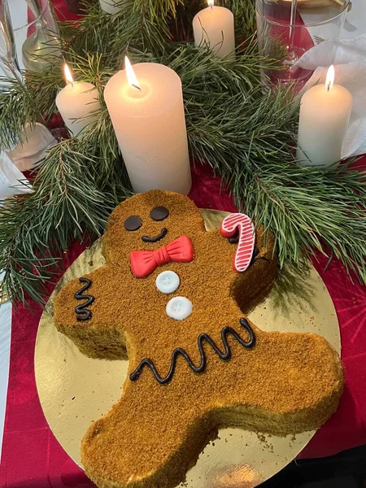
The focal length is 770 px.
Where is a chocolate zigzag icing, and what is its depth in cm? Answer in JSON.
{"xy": [201, 350], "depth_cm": 73.8}
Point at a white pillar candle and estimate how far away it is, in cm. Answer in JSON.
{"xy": [150, 126], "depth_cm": 80.5}
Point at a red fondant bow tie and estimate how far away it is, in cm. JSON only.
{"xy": [161, 256], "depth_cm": 79.7}
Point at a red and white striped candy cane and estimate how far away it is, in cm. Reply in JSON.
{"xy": [243, 238], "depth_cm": 79.5}
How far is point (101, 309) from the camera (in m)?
0.780
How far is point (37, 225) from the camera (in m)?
0.846
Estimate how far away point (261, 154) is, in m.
0.851
